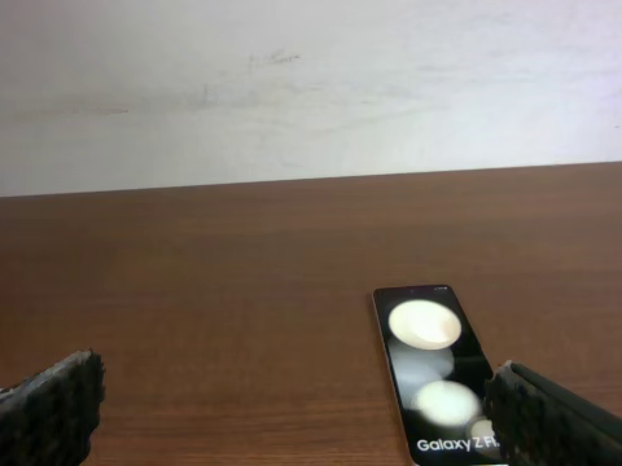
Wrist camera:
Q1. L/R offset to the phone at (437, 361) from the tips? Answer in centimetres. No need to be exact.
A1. right 10

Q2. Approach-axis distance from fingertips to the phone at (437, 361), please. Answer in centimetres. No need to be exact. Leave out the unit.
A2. 16

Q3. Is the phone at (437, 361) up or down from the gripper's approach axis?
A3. down

